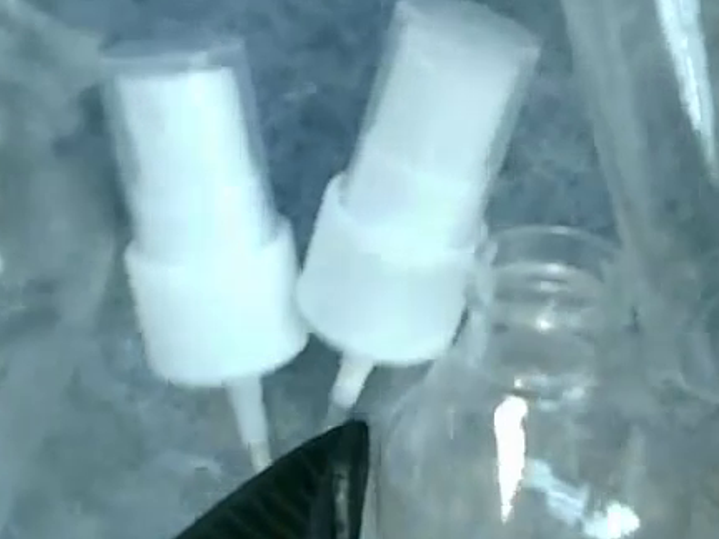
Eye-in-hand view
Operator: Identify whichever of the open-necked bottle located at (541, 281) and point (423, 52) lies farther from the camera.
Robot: I'd go with the open-necked bottle located at (541, 281).
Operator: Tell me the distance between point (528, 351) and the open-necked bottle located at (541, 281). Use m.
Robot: Close to 0.011 meters.
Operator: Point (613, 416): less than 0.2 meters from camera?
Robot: Yes
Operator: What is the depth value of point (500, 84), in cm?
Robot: Looks like 8.6 centimeters.
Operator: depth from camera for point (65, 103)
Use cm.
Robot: It's 11.0 centimeters away.
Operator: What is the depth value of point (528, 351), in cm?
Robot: Approximately 11.3 centimeters.
